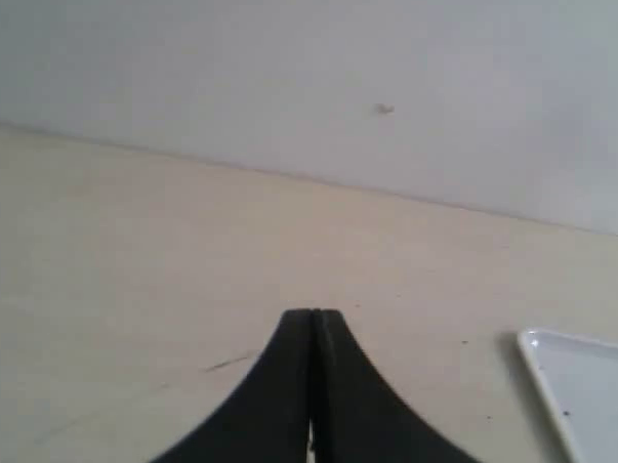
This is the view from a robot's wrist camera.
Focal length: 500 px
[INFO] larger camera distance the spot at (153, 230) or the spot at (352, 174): the spot at (352, 174)
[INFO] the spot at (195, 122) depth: 65.0 centimetres
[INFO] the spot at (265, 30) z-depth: 58.8 centimetres
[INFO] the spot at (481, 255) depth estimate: 61.6 centimetres
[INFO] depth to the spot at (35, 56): 60.4 centimetres
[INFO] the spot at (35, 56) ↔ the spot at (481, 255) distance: 58.8 centimetres
